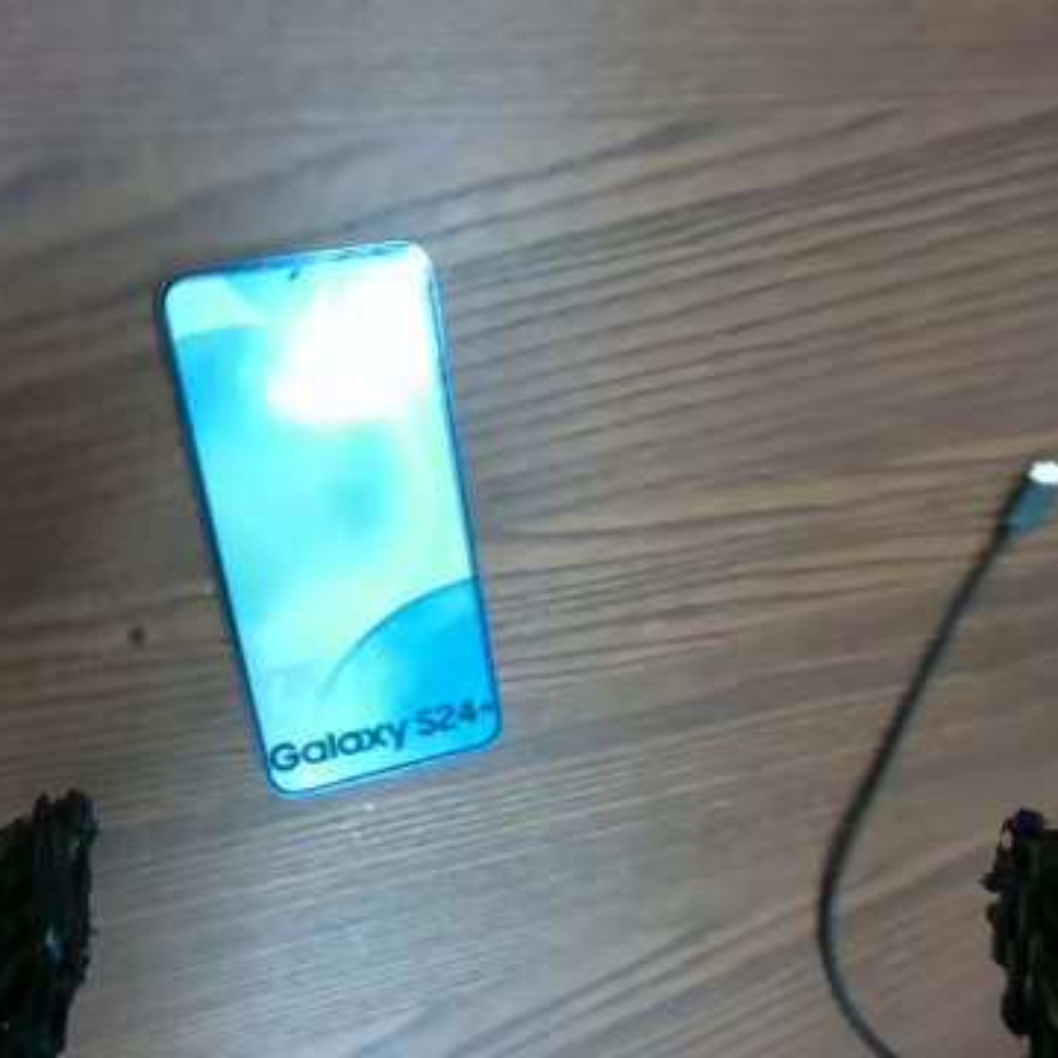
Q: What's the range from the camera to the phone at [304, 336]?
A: 0.270 metres.
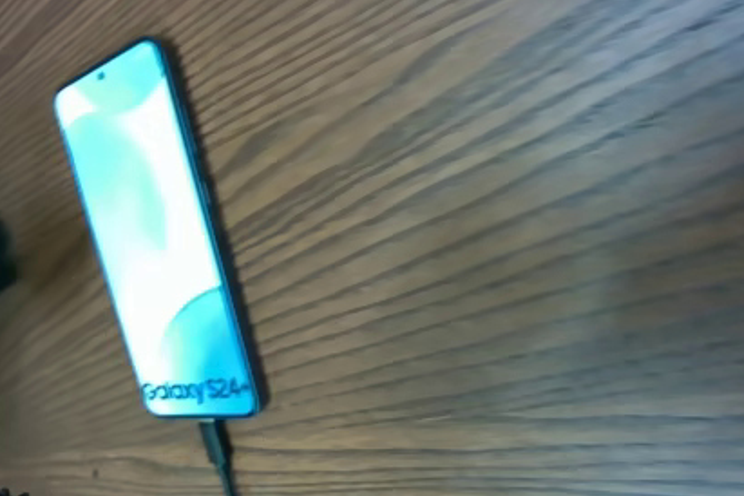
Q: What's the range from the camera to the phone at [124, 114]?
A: 0.242 metres.
